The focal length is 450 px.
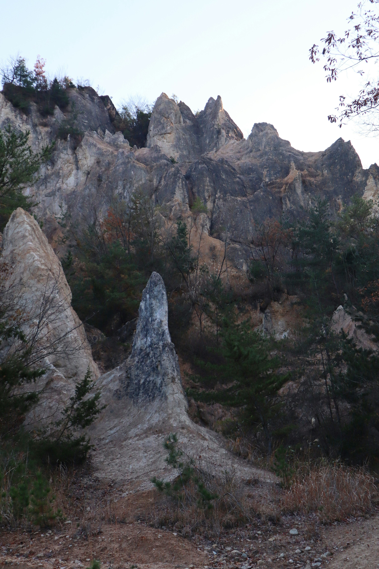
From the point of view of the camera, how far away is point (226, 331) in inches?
524

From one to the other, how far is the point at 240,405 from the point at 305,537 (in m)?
7.01

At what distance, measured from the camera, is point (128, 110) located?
4868 centimetres

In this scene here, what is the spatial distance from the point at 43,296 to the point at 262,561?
782 cm

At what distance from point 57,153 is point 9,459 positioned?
33.9 meters

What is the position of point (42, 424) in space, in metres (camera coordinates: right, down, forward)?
(-3.17, 3.01, 9.72)

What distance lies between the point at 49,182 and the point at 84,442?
2969 centimetres

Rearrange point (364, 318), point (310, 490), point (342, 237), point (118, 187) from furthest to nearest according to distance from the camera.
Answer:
point (118, 187) → point (342, 237) → point (364, 318) → point (310, 490)

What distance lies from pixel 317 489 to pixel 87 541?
3684 millimetres

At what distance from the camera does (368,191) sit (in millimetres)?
34668

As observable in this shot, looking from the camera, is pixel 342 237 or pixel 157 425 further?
pixel 342 237

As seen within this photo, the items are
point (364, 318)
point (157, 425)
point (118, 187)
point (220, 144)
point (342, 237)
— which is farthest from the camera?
point (220, 144)

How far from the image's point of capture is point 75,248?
2673 cm

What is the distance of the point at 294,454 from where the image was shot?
34.7 feet

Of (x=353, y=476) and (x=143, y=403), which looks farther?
(x=143, y=403)

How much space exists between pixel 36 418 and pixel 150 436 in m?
2.55

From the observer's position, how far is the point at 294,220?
31.8 metres

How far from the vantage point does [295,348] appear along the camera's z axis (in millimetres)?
15145

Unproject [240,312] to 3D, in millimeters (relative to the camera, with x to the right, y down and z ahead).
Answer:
(2770, 1529, 24358)

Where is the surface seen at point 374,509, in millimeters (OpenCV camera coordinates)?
(2912, 3540, 6962)

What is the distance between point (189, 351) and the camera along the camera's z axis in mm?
20571

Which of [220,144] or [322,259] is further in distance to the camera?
[220,144]

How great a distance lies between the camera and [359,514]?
6.68m
